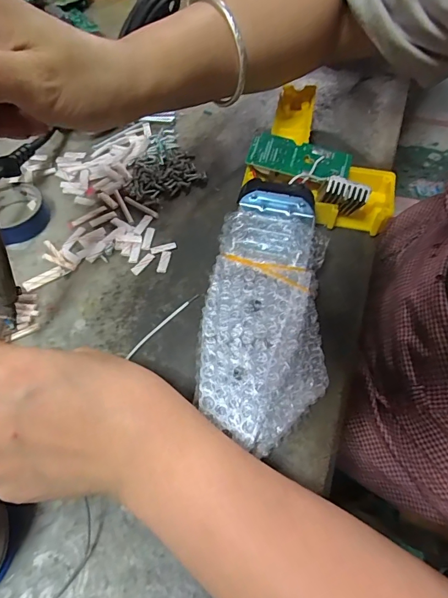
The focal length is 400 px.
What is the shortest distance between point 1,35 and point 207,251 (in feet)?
0.586

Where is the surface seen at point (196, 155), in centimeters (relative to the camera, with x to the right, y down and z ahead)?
(-2.5, -13.5, 37.7)

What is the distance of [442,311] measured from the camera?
380 millimetres

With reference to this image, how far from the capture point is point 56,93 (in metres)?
0.191

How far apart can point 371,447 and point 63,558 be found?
1.109 ft

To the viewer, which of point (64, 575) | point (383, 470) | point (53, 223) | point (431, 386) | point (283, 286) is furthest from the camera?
point (383, 470)

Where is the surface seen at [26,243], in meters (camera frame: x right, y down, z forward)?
(-0.161, -0.045, 0.328)

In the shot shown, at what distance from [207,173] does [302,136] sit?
0.090m

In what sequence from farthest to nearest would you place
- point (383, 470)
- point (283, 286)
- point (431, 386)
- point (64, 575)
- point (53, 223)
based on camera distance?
point (383, 470), point (431, 386), point (53, 223), point (283, 286), point (64, 575)

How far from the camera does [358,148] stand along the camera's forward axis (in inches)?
14.79

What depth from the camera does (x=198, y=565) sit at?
0.565ft

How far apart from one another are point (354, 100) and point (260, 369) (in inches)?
12.89

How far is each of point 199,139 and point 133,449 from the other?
12.13 inches

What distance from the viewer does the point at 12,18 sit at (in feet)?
0.589

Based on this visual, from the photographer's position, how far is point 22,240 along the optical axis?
0.328 metres

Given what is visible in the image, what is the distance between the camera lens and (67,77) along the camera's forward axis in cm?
19.2

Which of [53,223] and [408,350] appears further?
[408,350]

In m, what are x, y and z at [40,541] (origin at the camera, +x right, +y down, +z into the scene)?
(-0.098, 0.129, 0.215)

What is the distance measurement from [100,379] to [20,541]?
0.358 ft

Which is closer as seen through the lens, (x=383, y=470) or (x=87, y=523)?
(x=87, y=523)

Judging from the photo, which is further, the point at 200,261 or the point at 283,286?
the point at 200,261

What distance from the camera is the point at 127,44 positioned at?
224 millimetres

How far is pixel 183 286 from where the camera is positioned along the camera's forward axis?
0.300m
